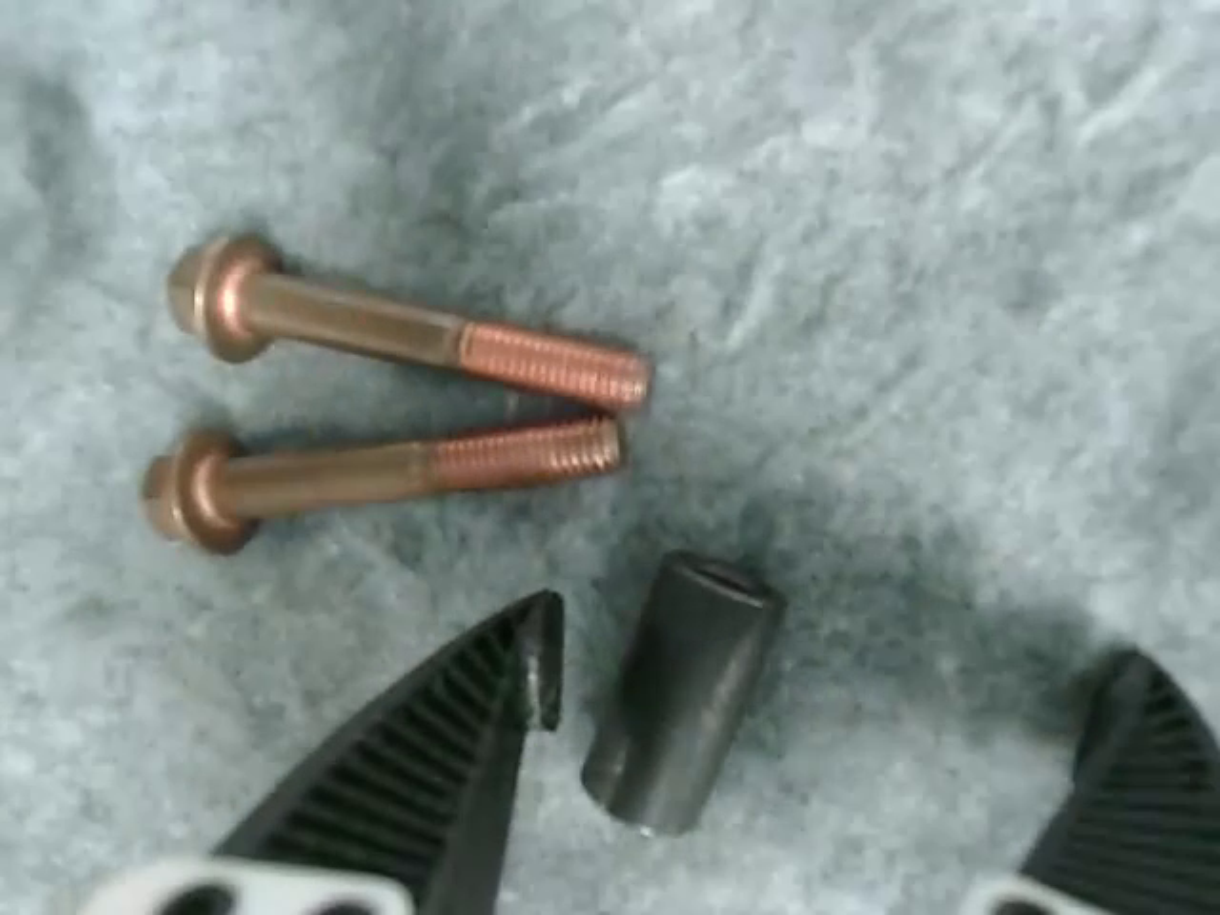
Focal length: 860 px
### wondering how long the short dark metal sleeve is
[A] 3.9 centimeters [B] 7.1 centimeters
[A] 3.9 centimeters

### With the gripper opened to 0.8 centimeters, will the short dark metal sleeve fit between the fingers?
[A] No [B] Yes
[A] No

### i need the depth for the short dark metal sleeve
[A] 11.9 centimeters [B] 6.3 centimeters
[A] 11.9 centimeters

